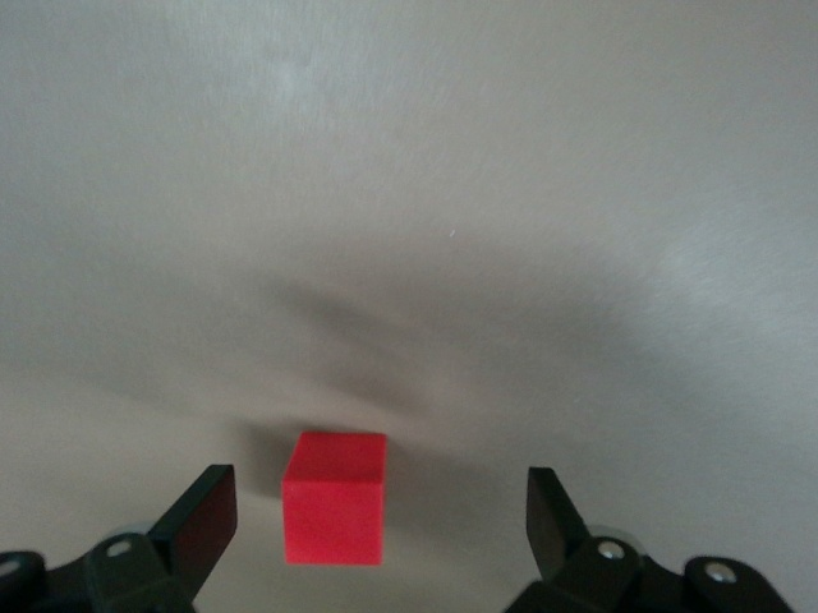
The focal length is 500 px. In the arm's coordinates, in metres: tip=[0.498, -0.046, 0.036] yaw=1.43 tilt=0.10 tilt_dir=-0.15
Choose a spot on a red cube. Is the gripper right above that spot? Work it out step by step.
Red cube: at (334, 499)
Where the gripper would land: (381, 499)
Offset right in the picture ≈ -0.015 m
Offset up in the picture ≈ 0.001 m
Picture right, in the arm's axes = (cos(yaw), sin(yaw)) = (cos(1.43), sin(1.43)) = (0.140, 0.990)
Picture up, in the arm's axes = (-sin(yaw), cos(yaw)) = (-0.990, 0.140)
Move = offset right · picture right + offset up · picture up = -0.015 · (0.140, 0.990) + 0.001 · (-0.990, 0.140) = (-0.003, -0.015) m
New position = tip + move = (0.498, -0.046) + (-0.003, -0.015) = (0.495, -0.061) m
Length of the move = √((-0.003)² + (-0.015)²) = 0.015 m
Lined up (within 0.02 m)? 0.015 < 0.02, so yes
